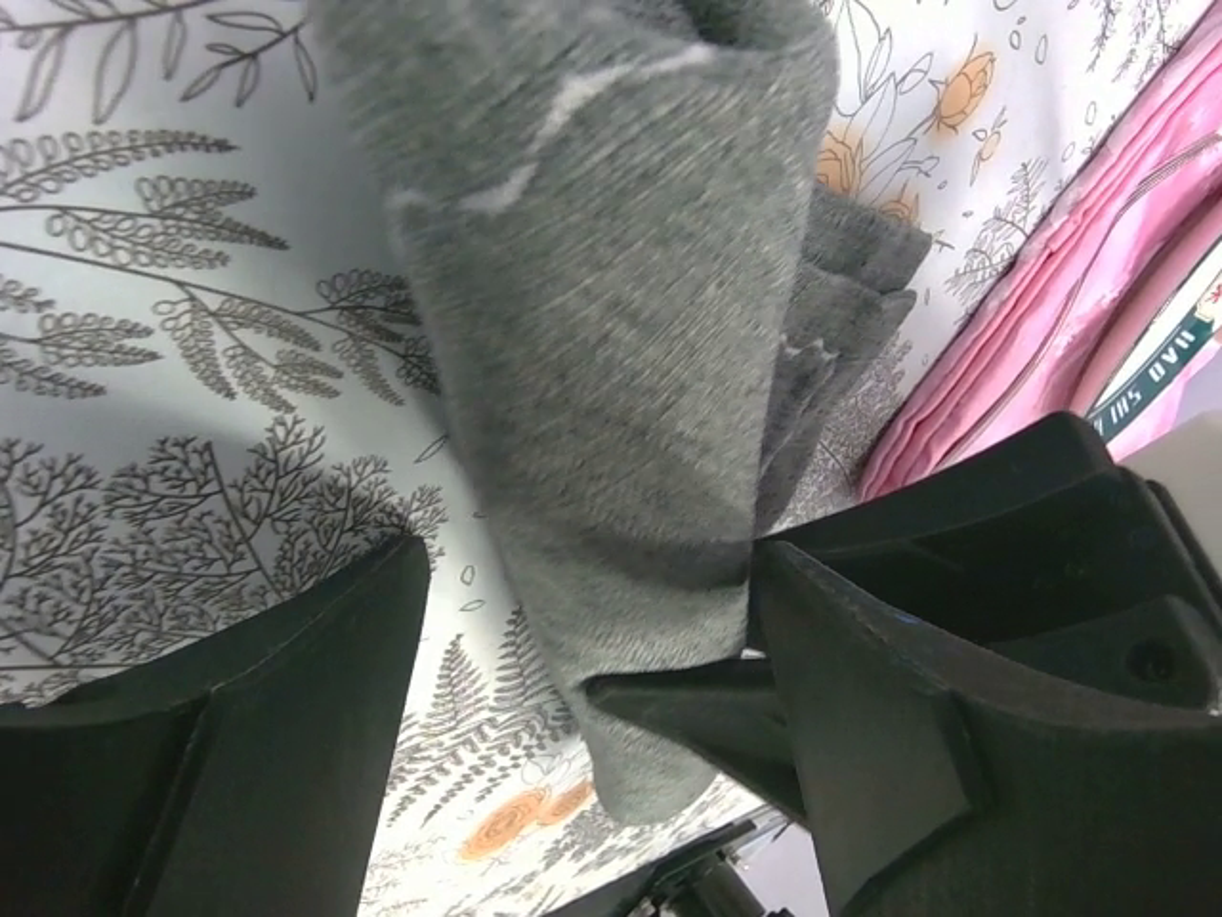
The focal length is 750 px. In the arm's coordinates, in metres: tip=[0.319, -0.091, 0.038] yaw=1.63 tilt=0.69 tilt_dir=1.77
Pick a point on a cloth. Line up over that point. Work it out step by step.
Cloth: at (1169, 125)
Spot straight below the gripper: (589, 556)
Offset right in the image ≈ 0.250 m
Offset up in the image ≈ 0.023 m
Image right, in the arm's axes = (cos(yaw), sin(yaw)) = (cos(1.63), sin(1.63)) = (-0.059, 0.998)
Image up, in the arm's axes = (-sin(yaw), cos(yaw)) = (-0.998, -0.059)
Move = offset right × image right + offset up × image up = 0.250 × (-0.059, 0.998) + 0.023 × (-0.998, -0.059) = (-0.038, 0.248) m
Target = tip + move = (0.319, -0.091) + (-0.038, 0.248) = (0.281, 0.157) m
Distance to move = √((-0.038)² + 0.248²) = 0.251 m
Lined up to begin with (within 0.02 m)? 0.251 ≥ 0.02, so no
